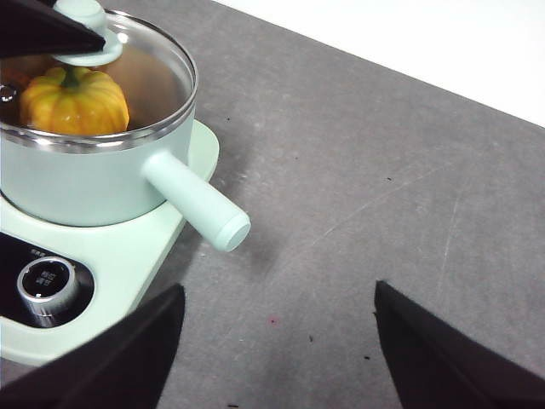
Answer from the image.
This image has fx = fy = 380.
what depth is the surface at (492, 106) at About 70.8 centimetres from the camera.
Camera distance of the surface at (31, 331)? It's about 23.9 centimetres away.
What's the depth of the surface at (479, 128) in this frame? Close to 65.0 centimetres.
The surface at (495, 183) — depth? Roughly 56.1 centimetres.
Judge whether the surface at (158, 340) lies more than 23 centimetres away from the camera. nope
How far from the camera would you say the surface at (272, 388) is? Looks like 30.8 centimetres.
please estimate depth for the surface at (441, 230) It's 47.1 centimetres away.
